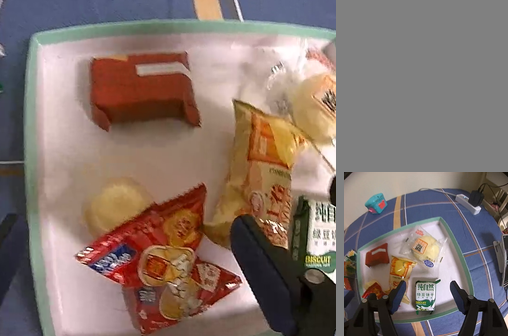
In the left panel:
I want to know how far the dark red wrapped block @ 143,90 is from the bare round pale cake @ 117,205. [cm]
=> 7.6cm
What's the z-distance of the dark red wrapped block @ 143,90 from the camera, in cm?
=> 18.4cm
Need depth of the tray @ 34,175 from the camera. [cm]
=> 16.5cm
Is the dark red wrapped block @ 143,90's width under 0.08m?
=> Yep
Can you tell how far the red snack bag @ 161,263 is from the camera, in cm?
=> 13.1cm
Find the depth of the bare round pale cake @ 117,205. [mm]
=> 148mm
